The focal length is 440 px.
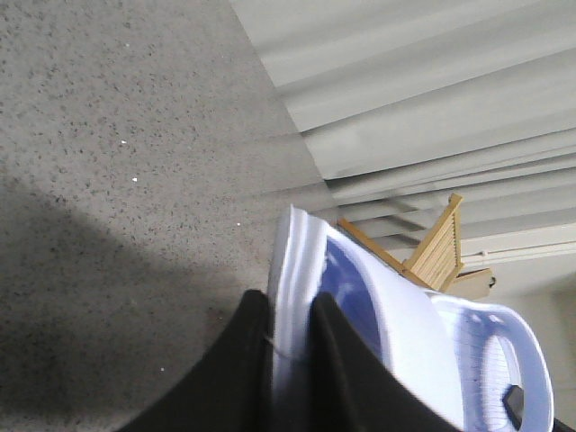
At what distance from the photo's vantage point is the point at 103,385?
26.6cm

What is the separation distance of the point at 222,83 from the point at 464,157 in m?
0.629

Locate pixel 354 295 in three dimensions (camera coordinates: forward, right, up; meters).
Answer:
(0.154, 0.023, -0.034)

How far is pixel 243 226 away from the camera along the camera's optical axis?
1.662 feet

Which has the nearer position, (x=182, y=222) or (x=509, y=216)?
(x=182, y=222)

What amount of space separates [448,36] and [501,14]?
7.4 centimetres

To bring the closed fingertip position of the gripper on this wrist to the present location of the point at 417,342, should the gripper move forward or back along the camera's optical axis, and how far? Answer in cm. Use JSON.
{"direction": "forward", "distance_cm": 3.7}

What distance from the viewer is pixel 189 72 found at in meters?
0.439

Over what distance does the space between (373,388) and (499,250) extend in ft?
4.959

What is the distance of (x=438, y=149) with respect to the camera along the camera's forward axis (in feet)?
3.022

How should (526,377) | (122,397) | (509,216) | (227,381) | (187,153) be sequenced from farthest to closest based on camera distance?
(509,216) > (187,153) > (526,377) > (122,397) > (227,381)

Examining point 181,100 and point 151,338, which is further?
point 181,100

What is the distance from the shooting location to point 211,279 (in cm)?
41.3

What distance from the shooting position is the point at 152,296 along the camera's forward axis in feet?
1.061

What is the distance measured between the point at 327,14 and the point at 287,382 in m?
0.605

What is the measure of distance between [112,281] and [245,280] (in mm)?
215

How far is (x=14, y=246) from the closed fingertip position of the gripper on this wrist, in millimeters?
174

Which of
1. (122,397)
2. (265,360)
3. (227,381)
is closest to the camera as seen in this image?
(227,381)

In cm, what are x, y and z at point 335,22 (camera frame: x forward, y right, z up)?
(63.2, 6.6, 24.9)

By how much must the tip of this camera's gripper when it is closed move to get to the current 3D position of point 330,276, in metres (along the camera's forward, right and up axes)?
(0.042, 0.015, 0.005)

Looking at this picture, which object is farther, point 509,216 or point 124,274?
point 509,216

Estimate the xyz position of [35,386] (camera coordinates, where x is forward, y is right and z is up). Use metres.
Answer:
(0.222, -0.125, -0.093)

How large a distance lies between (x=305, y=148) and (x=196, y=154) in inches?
18.06

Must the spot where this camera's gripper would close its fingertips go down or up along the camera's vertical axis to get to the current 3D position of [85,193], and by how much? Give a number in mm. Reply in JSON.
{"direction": "up", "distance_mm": 36}

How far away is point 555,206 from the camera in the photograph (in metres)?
1.174

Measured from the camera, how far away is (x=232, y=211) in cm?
48.4

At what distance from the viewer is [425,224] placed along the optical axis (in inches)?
49.12
